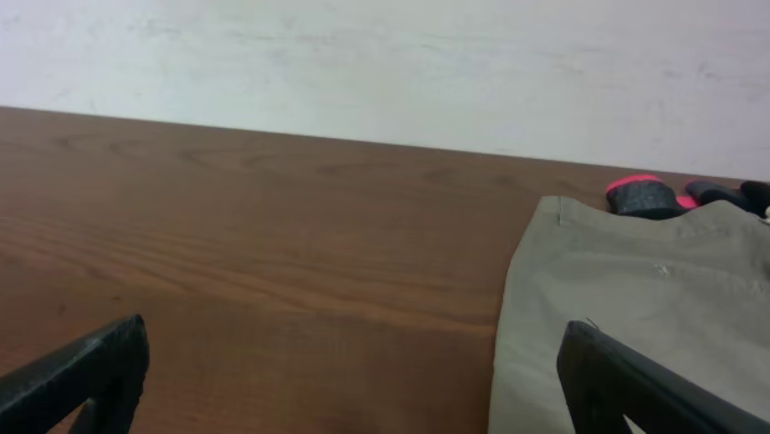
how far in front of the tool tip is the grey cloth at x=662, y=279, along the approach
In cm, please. 22.0
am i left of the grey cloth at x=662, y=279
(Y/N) Y
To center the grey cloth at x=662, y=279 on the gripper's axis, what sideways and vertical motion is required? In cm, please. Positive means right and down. [25.8, 13.5]
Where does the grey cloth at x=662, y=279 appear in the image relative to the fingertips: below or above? above
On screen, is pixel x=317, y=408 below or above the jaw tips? below
